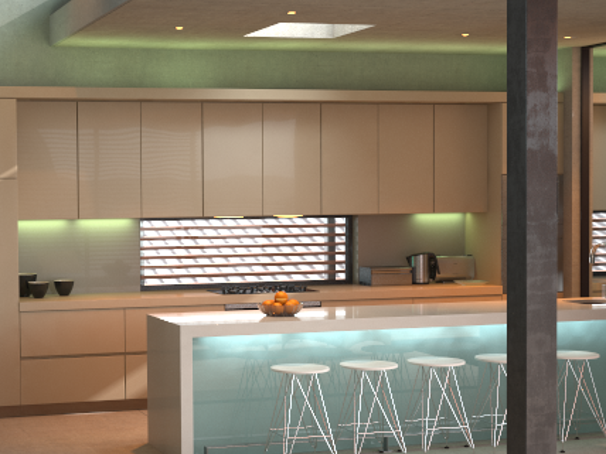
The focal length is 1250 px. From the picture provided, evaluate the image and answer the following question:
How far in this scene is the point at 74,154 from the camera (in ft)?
32.3

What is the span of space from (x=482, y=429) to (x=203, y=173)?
10.3 feet

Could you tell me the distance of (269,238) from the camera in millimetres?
11090

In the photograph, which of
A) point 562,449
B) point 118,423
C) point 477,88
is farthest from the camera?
point 477,88

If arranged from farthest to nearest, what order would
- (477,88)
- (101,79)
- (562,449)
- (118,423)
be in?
(477,88) > (101,79) > (118,423) > (562,449)

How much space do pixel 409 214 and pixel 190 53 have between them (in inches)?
97.6

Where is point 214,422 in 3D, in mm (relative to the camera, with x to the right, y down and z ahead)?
(-577, 1273, 8139)

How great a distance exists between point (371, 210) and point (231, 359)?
3053 millimetres

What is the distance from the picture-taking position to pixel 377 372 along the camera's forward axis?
8237 mm

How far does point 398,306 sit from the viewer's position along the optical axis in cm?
920

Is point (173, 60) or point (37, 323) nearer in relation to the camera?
point (37, 323)

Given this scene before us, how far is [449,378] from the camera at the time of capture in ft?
27.4

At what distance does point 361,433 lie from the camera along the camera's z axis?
7.98 metres

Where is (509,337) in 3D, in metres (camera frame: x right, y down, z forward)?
(0.72, 0.39, 4.53)

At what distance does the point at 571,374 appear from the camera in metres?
9.15

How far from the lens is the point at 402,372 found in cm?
865

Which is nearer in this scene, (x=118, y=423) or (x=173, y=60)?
(x=118, y=423)

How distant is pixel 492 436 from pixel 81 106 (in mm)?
4064

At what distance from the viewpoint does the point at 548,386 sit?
14.7 ft

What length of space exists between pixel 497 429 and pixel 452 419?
30cm

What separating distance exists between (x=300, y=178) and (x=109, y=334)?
2.12 metres

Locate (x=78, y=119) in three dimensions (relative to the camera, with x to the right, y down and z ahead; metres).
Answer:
(-1.79, -0.86, 9.86)

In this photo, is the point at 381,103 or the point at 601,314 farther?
the point at 381,103
